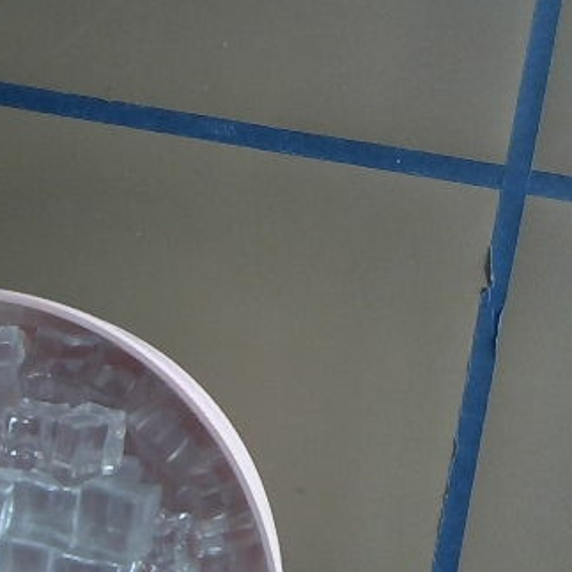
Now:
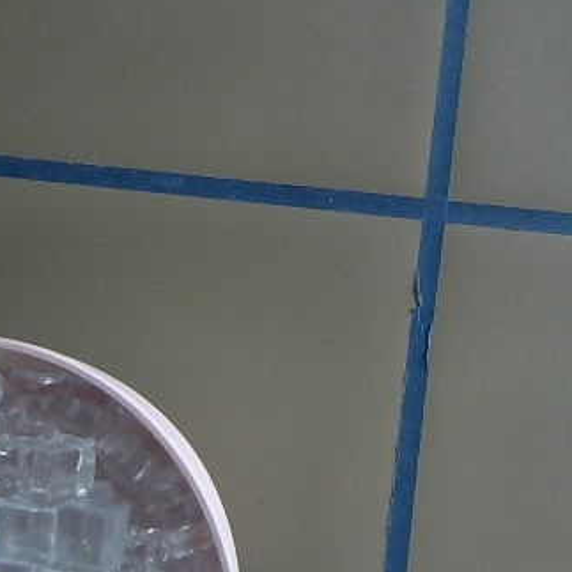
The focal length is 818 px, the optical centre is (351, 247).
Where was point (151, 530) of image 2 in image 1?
[182, 515]
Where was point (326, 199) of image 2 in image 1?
[394, 159]
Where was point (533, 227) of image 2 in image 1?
out of view
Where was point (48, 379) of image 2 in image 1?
[77, 341]
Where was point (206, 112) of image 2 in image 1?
[265, 53]
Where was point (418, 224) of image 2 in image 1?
[496, 193]
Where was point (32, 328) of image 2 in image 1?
[59, 281]
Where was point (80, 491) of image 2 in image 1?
[106, 468]
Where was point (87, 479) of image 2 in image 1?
[115, 454]
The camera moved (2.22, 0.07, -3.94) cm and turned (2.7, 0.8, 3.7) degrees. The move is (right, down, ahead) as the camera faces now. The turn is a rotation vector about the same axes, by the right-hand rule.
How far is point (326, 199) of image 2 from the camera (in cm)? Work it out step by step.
In image 1: (394, 159)
Lens distortion: small
With the camera's turn undone = (394, 159) rotated by (-2.7, -0.8, -3.7) degrees = (378, 196)
Shift in x = 378 - 326 = 52 px
Pixels from centre = 378 - 351 = 27 px
Depth = (focal length × move right - pixels from centre × move ahead) / shift = (818 × 2.22 - 27 × (-3.94)) / 52 = (1815.96 - (-106.38)) / 52 = 1922.34 / 52 = 37.0 cm
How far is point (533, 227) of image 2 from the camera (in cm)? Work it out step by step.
In image 1: out of view, so can't triangulate
Depth by eye ≈ 36.7 cm
